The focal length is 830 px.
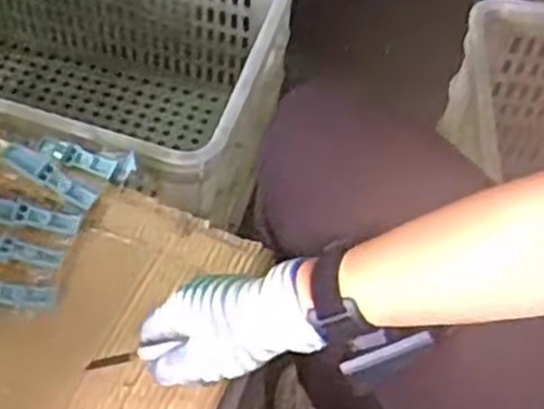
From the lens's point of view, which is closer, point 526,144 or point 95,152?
point 95,152

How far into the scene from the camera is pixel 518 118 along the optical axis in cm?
114.4

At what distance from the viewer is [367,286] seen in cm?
53.9

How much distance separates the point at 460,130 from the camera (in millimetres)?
958

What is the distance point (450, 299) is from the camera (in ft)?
1.724

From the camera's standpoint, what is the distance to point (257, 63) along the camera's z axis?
0.889m

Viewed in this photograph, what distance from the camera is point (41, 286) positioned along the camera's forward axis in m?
0.670

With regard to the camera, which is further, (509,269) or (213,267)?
(213,267)

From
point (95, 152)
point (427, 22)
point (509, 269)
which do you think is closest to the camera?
point (509, 269)

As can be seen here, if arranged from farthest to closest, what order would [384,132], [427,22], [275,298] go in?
[427,22] → [384,132] → [275,298]

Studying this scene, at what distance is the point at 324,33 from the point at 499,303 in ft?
3.230

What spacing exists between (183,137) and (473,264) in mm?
733

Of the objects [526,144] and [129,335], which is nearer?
[129,335]

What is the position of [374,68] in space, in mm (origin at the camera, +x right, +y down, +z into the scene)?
(194, -258, 1576)

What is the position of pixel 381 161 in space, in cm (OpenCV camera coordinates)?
(8.6, -3.4, 65.9)

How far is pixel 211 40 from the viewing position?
46.81 inches

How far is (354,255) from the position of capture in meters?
0.545

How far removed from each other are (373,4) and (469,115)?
56.1 centimetres

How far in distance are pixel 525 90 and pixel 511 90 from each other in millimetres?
18

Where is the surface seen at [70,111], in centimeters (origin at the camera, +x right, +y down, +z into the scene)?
(-29.6, -13.6, 119.5)

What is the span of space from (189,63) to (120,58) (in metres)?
0.107

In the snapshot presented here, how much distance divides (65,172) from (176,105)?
49.6 centimetres

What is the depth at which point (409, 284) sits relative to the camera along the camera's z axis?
532 mm
